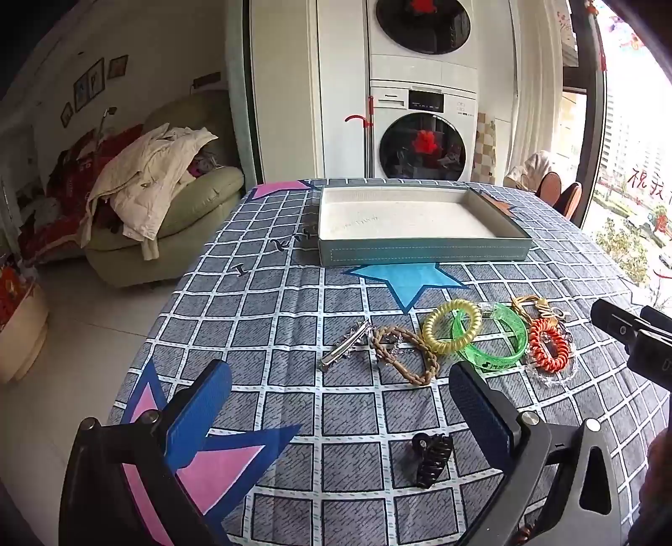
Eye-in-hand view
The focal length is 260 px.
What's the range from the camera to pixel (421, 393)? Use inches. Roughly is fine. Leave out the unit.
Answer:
7
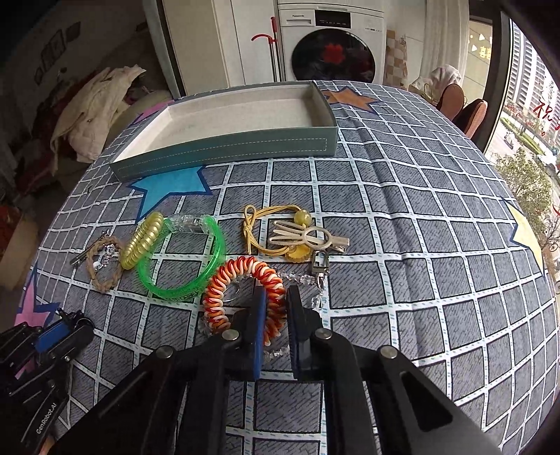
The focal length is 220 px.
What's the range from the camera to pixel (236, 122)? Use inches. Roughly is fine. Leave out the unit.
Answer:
11
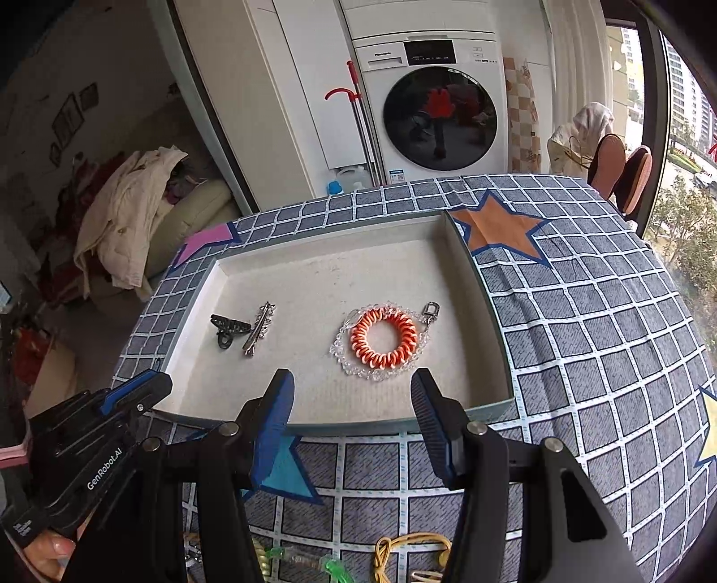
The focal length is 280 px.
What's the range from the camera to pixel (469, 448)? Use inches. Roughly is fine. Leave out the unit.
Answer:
3
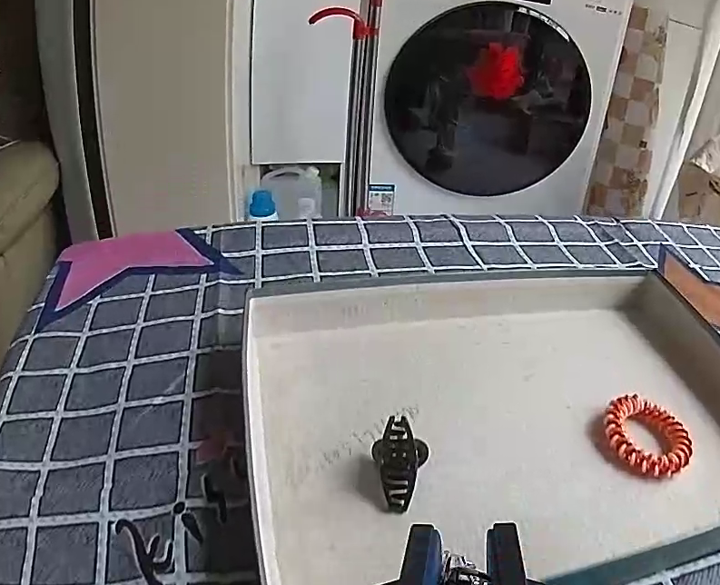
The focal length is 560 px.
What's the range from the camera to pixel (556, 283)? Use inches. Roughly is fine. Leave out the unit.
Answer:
15
